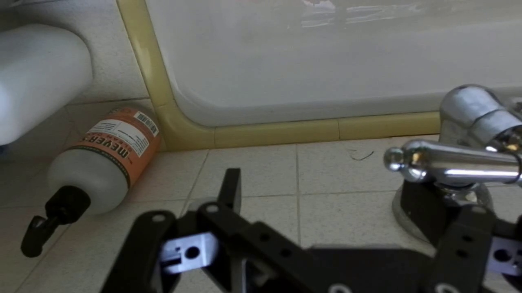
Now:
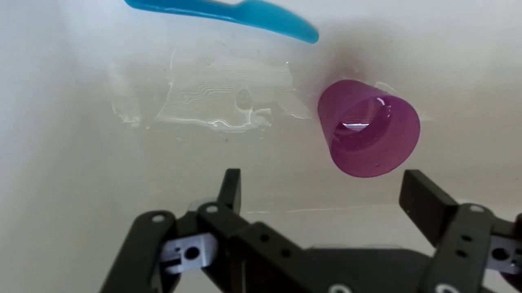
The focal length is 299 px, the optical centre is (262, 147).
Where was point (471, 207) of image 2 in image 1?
on the gripper
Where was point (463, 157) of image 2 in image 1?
out of view
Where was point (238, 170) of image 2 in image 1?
on the gripper
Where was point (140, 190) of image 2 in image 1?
[232, 12]
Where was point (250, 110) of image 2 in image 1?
out of view
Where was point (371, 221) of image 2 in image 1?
[431, 27]
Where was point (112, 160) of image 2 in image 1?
out of view
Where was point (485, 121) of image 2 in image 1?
out of view
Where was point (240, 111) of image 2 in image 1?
out of view
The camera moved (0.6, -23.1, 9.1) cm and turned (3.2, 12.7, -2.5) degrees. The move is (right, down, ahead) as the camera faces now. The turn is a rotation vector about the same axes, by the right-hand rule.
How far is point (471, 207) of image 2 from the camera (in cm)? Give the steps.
Same point in image 1: it moves with the camera, so can't triangulate
Depth ≈ 11.6 cm
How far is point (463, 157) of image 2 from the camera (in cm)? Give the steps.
Same point in image 1: out of view, so can't triangulate
Depth ≈ 36.7 cm
